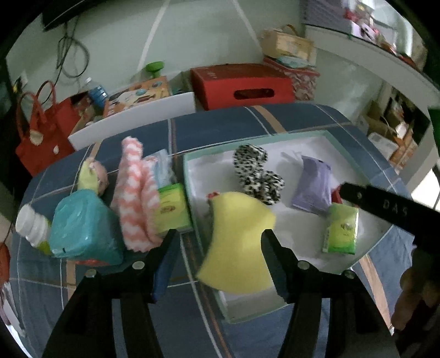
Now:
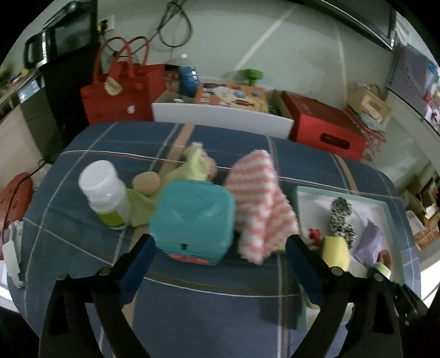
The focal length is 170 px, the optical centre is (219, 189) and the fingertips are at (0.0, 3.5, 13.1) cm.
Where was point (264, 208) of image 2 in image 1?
[128, 193]
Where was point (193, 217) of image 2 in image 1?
[65, 224]
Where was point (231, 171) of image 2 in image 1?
[119, 169]
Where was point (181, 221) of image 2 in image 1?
[60, 230]
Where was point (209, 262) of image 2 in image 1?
[109, 262]
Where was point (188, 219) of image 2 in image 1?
[62, 228]
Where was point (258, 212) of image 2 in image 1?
[123, 199]
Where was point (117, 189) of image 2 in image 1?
[38, 222]
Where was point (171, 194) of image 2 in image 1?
[57, 211]
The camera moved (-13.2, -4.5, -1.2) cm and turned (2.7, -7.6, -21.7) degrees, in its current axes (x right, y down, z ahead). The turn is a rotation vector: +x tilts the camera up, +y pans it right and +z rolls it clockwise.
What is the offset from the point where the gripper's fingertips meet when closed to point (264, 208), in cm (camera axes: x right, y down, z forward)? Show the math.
Match in image 1: (128, 193)
Lens distortion: too large to triangulate
Estimated depth ≈ 19.8 cm
Right of the camera ≈ 5.4 cm
Down from the camera ≈ 2.3 cm
Offset = (right, down, depth) − fingertips = (5.4, 2.3, 19.8) − (0.0, 3.5, 13.1) = (5.4, -1.2, 6.7) cm
If I closed now, would that point be between the fingertips? no
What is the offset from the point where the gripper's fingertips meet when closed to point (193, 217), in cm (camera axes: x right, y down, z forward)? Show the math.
Match in image 1: (65, 224)
Lens distortion: too large to triangulate
Estimated depth ≈ 15.9 cm
Right of the camera = (x − centre x) × depth ÷ focal length = (193 − 219) × 15.9 ÷ 170 = -2.4 cm
Down from the camera = (y − centre y) × depth ÷ focal length = (217 − 189) × 15.9 ÷ 170 = 2.6 cm
Offset = (right, down, depth) − fingertips = (-2.4, 2.6, 15.9) − (0.0, 3.5, 13.1) = (-2.4, -0.9, 2.8) cm
If I closed now, would that point be between the fingertips? no
